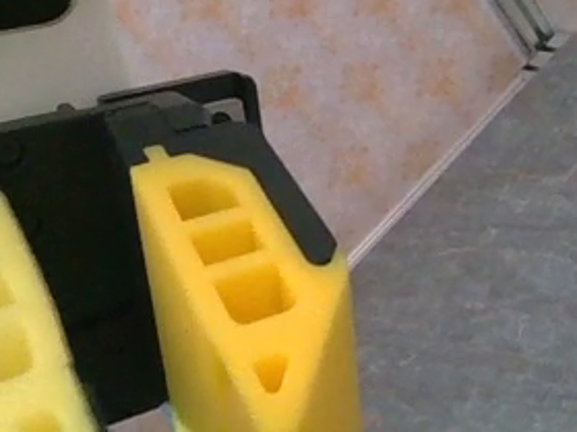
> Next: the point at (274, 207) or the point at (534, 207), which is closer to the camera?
the point at (274, 207)
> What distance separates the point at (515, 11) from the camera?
~89.7 centimeters
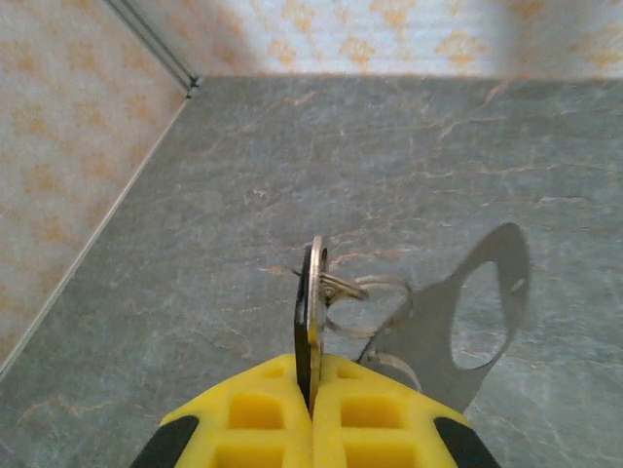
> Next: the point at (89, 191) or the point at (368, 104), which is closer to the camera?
the point at (368, 104)
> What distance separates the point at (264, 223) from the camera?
~50.2 centimeters
